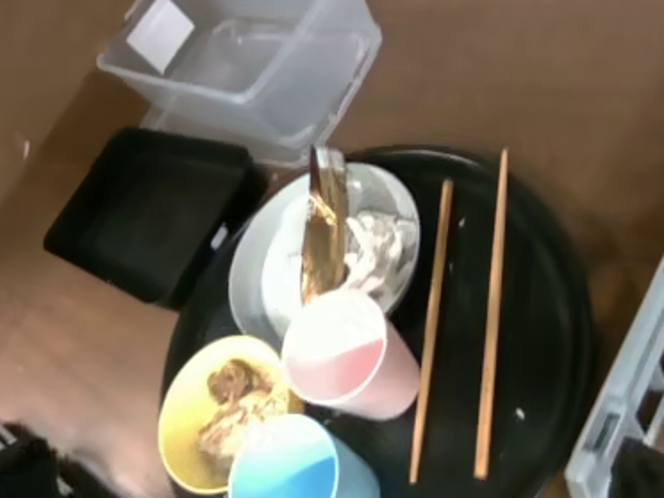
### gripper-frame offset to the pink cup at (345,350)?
8 mm to the right, 150 mm down, 262 mm forward

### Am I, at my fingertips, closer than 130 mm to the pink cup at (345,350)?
no

